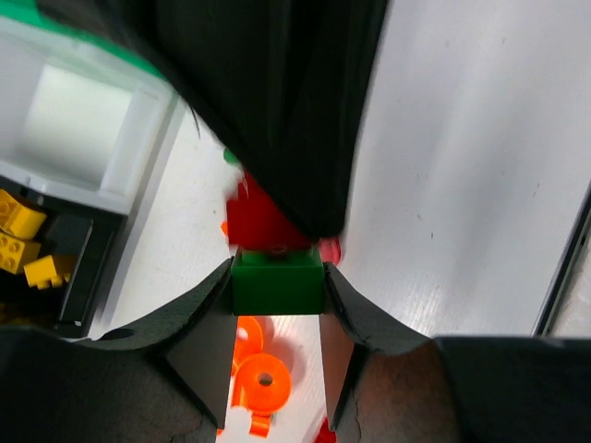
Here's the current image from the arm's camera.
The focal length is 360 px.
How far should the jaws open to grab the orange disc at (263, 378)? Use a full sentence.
To grasp the orange disc at (263, 378), the gripper must open about 0.045 metres.
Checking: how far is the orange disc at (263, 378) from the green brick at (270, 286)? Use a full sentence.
The green brick at (270, 286) lies at a distance from the orange disc at (263, 378) of about 0.210 metres.
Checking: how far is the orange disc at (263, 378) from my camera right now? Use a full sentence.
In this image, the depth of the orange disc at (263, 378) is roughly 0.302 metres.
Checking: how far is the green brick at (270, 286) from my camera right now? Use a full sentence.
From where the picture was taken, the green brick at (270, 286) is about 0.124 metres away.
